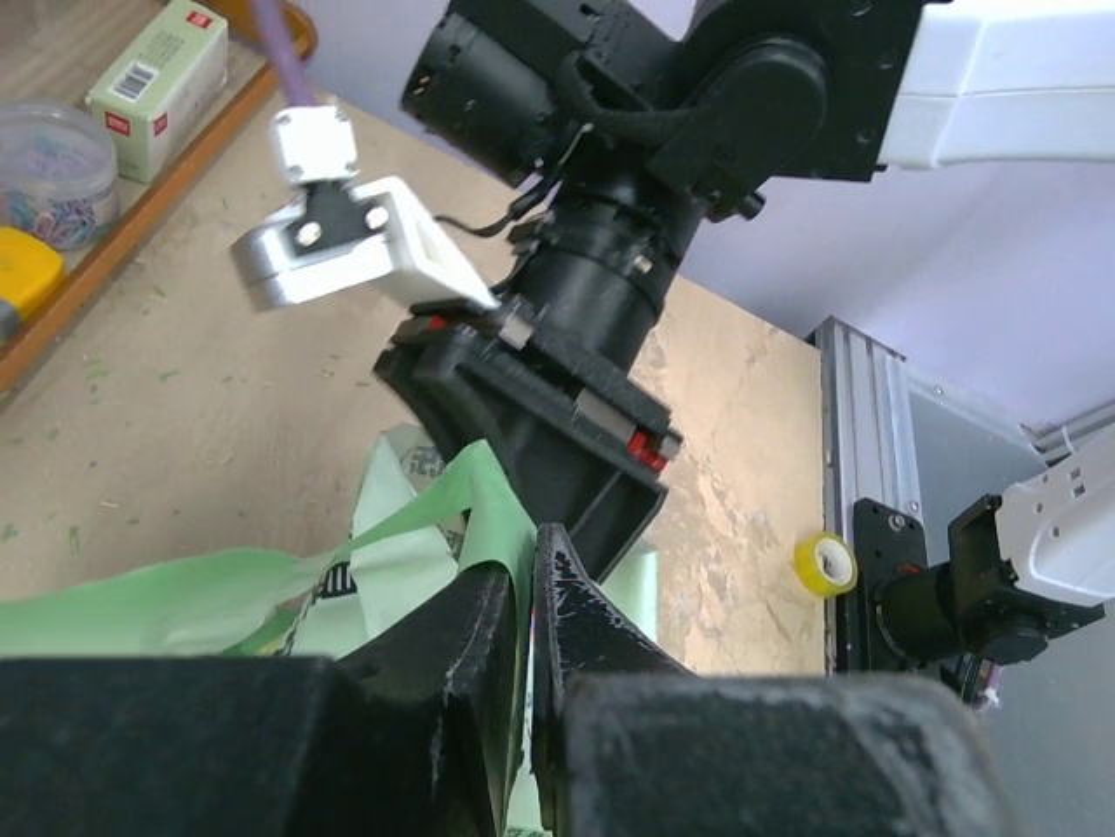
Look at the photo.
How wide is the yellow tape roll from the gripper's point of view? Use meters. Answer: Approximately 0.046 meters
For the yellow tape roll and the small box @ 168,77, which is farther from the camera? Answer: The yellow tape roll
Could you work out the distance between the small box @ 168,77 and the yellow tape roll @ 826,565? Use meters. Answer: Approximately 0.557 meters
